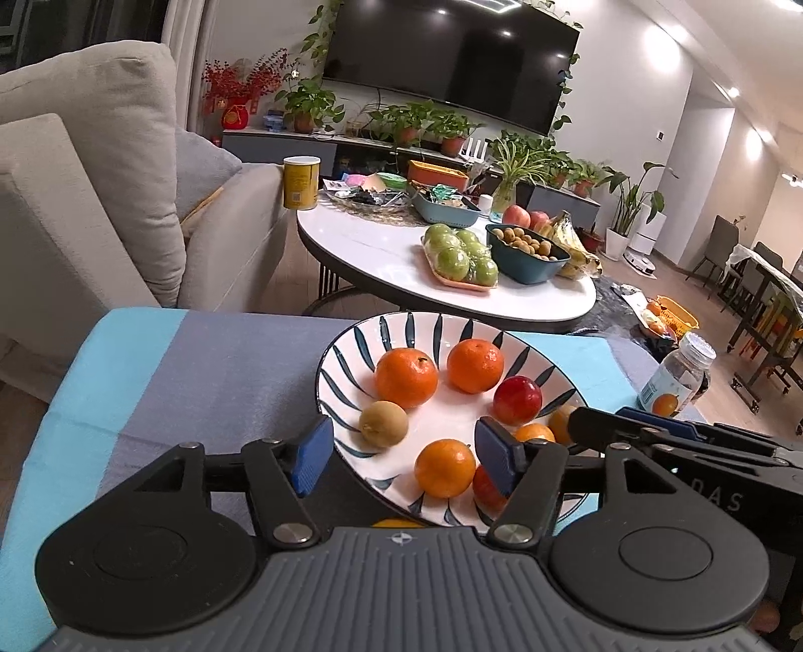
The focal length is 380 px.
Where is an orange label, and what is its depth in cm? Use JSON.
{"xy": [677, 375], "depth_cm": 27.4}
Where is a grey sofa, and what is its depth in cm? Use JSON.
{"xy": [100, 175], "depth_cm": 26.4}
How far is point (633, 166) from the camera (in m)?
2.65
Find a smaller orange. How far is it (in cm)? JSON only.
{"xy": [444, 467], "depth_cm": 17.8}
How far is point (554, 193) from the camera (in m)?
2.45
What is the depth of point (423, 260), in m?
0.73
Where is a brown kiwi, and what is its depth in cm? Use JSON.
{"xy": [384, 423], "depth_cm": 19.8}
